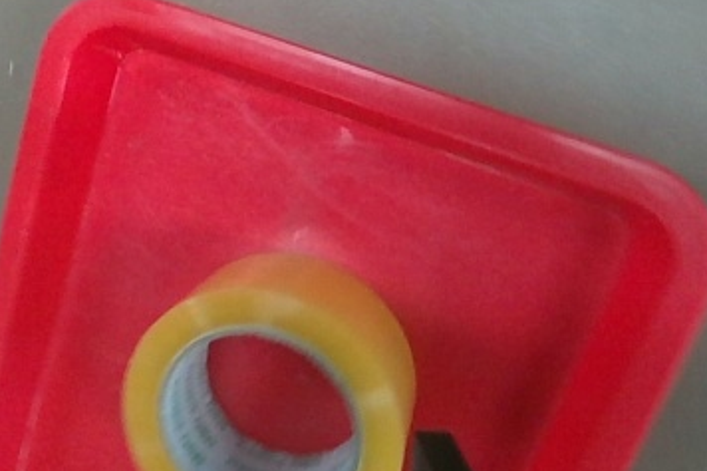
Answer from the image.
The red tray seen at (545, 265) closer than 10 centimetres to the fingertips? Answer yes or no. no
